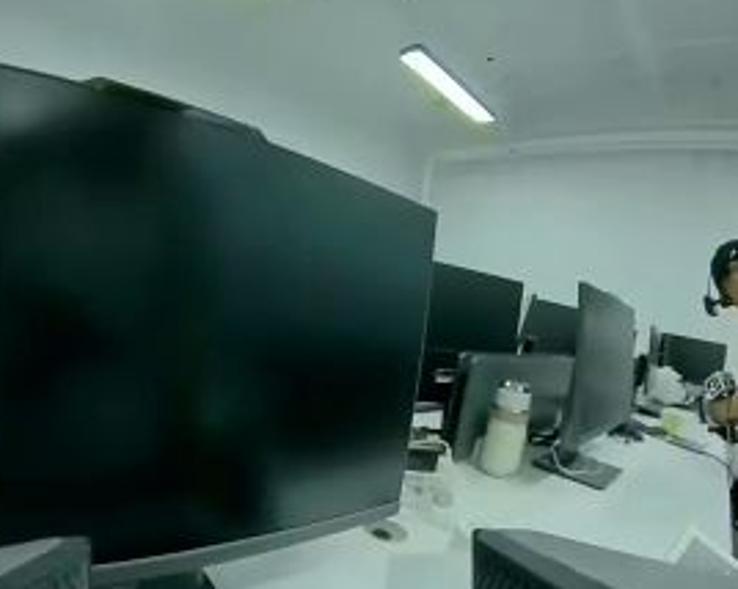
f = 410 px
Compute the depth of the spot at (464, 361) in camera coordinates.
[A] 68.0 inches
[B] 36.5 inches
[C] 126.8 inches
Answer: B
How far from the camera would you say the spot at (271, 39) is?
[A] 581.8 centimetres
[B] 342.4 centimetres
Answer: B
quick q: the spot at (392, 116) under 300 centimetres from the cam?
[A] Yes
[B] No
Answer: B
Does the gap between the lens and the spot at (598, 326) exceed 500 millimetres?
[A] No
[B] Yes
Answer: B
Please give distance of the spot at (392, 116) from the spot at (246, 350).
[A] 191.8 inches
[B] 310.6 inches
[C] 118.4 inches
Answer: A
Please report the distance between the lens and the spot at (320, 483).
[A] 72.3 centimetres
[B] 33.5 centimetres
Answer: B
